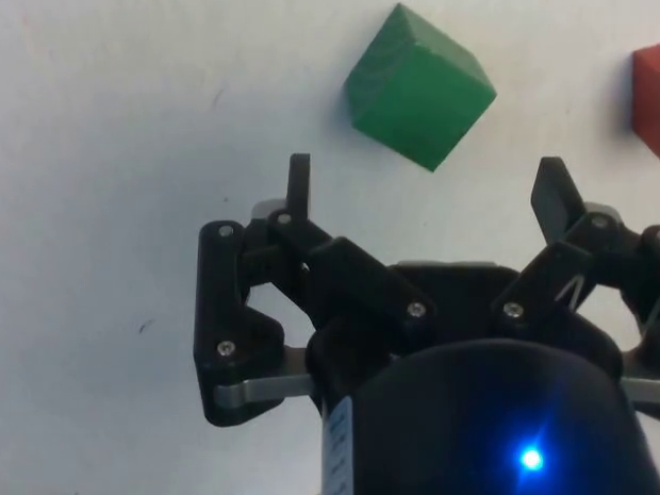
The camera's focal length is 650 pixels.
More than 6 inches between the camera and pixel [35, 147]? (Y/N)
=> Y
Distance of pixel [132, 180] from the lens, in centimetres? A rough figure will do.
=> Roughly 37 centimetres.
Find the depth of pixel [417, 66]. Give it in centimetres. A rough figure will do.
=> Looks like 29 centimetres.
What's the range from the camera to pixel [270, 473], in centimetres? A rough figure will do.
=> 56 centimetres.
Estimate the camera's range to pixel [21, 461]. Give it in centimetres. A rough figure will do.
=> 52 centimetres.
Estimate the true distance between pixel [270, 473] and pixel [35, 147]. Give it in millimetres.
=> ~342 millimetres
